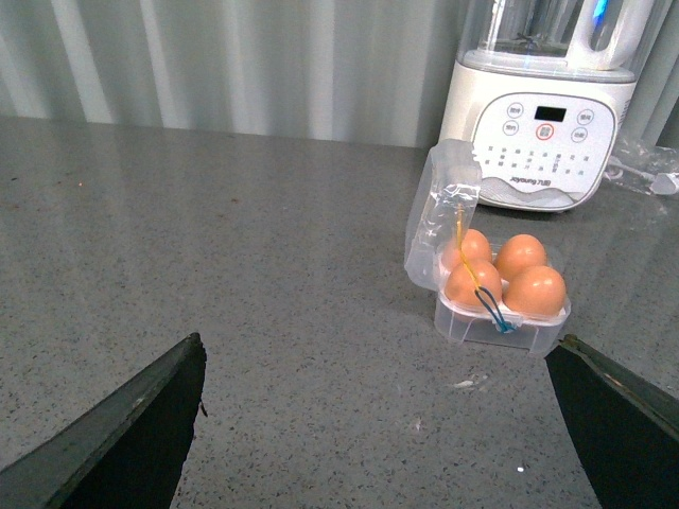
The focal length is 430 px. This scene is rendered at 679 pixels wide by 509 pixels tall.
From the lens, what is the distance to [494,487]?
9.20 inches

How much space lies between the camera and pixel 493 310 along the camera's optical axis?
0.311 meters

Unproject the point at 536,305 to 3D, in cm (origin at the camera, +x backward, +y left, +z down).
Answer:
(-30.8, -14.4, 3.3)

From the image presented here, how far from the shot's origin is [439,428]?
0.867ft

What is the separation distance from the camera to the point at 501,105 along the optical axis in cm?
46.6

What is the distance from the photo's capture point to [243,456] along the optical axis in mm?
241

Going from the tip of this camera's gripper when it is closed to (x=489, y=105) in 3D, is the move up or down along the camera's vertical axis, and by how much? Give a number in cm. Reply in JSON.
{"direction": "up", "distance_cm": 19.4}

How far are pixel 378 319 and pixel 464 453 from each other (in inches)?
5.03

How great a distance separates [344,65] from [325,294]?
49.5cm

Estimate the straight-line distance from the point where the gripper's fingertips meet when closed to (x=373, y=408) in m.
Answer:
0.188

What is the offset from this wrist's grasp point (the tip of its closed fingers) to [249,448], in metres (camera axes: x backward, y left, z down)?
(-0.144, 0.061, 0.088)

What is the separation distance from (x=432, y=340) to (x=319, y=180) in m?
0.347

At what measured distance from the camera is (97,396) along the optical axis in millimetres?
271

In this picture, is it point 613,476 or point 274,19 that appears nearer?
point 613,476

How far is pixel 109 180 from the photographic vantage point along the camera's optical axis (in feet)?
1.863

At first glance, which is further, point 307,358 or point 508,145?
point 508,145

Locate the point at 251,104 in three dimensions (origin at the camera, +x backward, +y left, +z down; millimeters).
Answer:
(-763, 157, -283)

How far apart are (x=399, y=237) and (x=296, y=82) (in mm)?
411

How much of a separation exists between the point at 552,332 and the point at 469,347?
6.2 centimetres

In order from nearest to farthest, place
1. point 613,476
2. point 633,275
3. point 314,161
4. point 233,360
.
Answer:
point 613,476 → point 233,360 → point 633,275 → point 314,161

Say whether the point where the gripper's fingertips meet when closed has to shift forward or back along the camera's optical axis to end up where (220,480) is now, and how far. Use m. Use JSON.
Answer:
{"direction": "forward", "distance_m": 0.126}

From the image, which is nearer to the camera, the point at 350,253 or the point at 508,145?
the point at 350,253

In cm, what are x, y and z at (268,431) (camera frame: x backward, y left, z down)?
(-25.6, 4.3, 10.3)

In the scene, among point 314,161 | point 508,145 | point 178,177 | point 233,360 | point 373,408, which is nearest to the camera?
point 373,408

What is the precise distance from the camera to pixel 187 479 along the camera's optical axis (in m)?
0.228

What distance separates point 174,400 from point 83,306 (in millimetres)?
318

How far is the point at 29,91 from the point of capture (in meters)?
0.792
